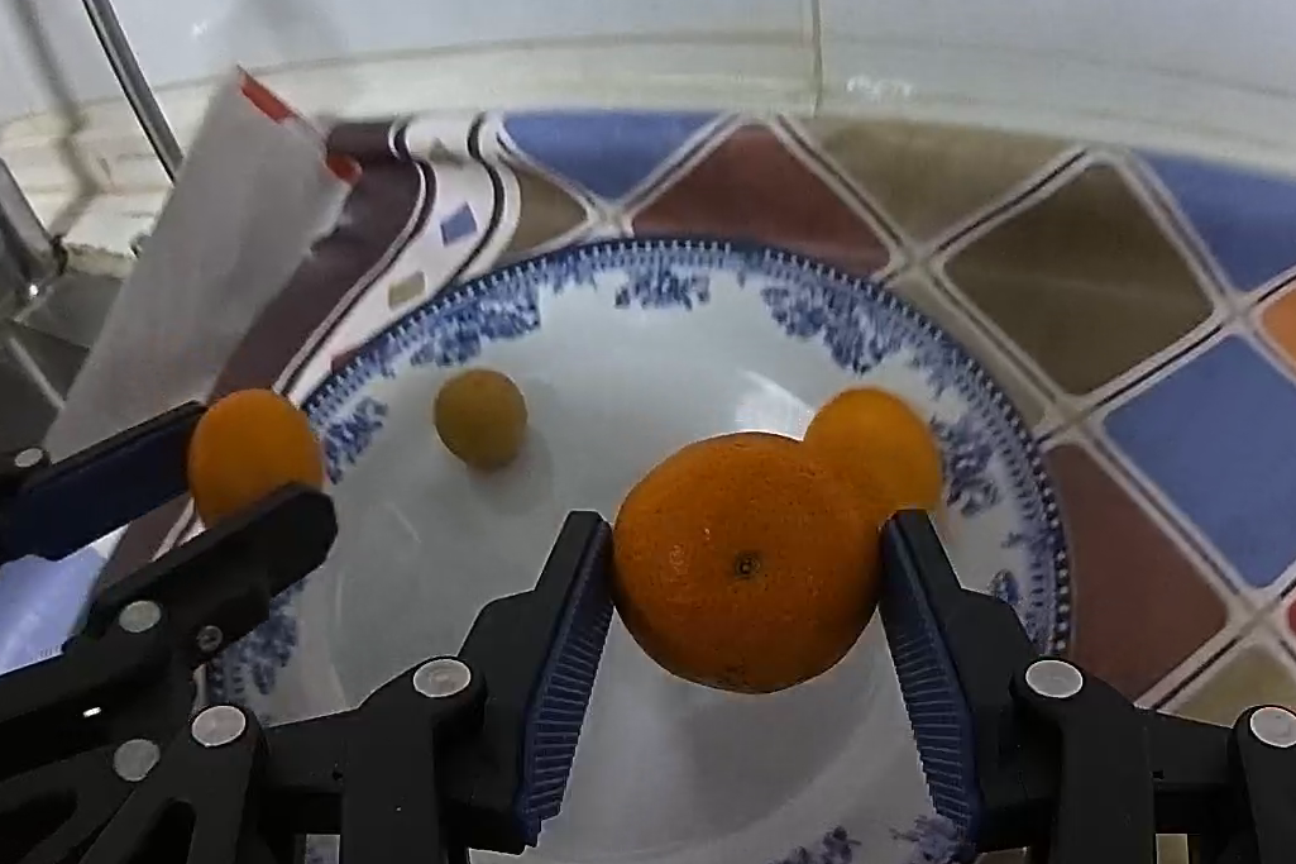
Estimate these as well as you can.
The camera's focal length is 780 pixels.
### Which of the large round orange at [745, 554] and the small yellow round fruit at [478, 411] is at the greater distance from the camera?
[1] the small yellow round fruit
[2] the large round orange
[1]

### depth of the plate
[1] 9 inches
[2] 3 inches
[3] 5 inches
[3]

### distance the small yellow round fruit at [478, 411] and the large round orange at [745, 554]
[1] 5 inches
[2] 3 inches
[1]

